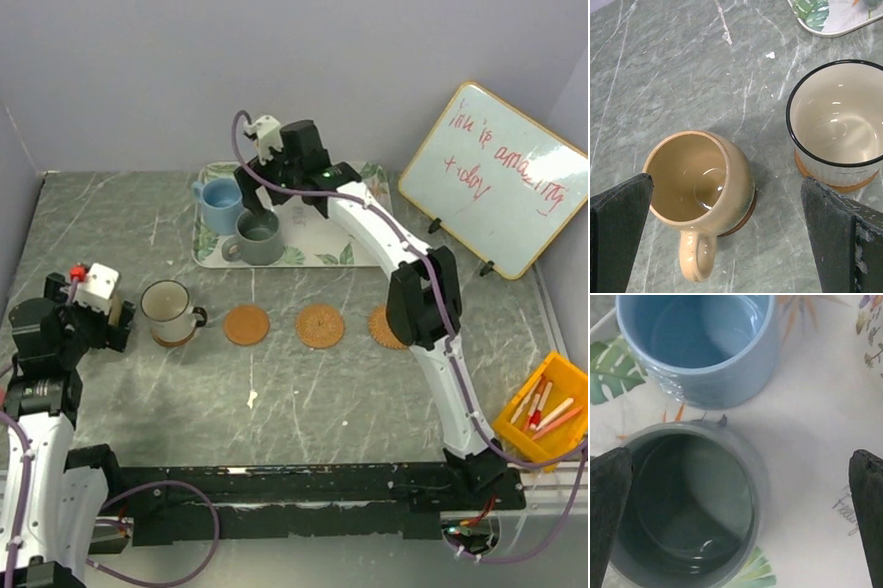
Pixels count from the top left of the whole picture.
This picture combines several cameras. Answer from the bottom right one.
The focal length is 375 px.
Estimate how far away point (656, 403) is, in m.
0.288
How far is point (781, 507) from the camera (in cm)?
27.7
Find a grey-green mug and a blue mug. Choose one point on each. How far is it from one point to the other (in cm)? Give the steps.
Grey-green mug: pixel (687, 506), depth: about 27.0 cm
Blue mug: pixel (697, 309), depth: about 29.3 cm
Gap across the image: about 14.9 cm
Depth gap = 29.3 - 27.0 = 2.3 cm
Straight-line distance = sqrt(gap across the image^2 + depth gap^2) = sqrt(14.9^2 + 2.3^2) = 15.1 cm
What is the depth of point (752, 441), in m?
0.284
